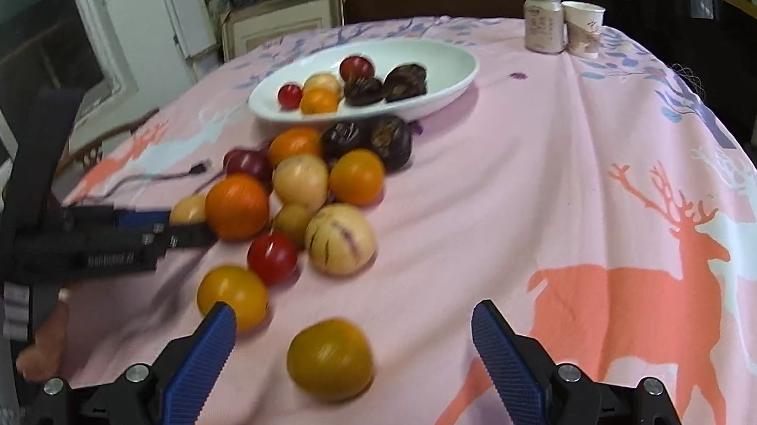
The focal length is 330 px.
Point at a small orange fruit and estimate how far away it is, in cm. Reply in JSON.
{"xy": [237, 201], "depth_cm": 20.9}
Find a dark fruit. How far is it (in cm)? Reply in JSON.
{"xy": [390, 137], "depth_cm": 23.7}
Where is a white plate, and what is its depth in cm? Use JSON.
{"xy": [450, 67], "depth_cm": 35.2}
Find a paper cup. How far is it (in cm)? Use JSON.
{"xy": [583, 15], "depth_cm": 33.8}
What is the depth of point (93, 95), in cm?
101.2
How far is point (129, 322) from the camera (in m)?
0.186
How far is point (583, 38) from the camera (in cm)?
36.5
